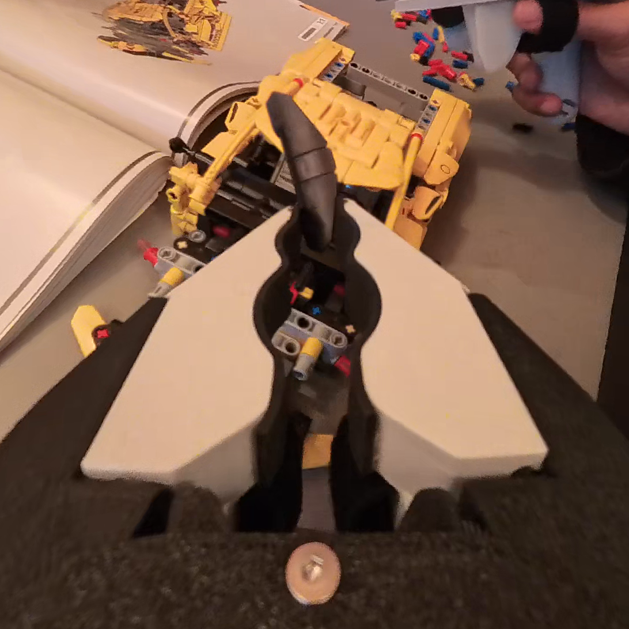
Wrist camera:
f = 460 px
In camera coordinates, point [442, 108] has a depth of 26.3 centimetres.
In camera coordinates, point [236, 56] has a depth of 31.8 centimetres.
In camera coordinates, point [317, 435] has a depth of 19.1 centimetres.
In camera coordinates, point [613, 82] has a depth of 27.2 centimetres.
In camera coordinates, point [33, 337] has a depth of 19.3 centimetres.
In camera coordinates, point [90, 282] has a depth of 21.0 centimetres.
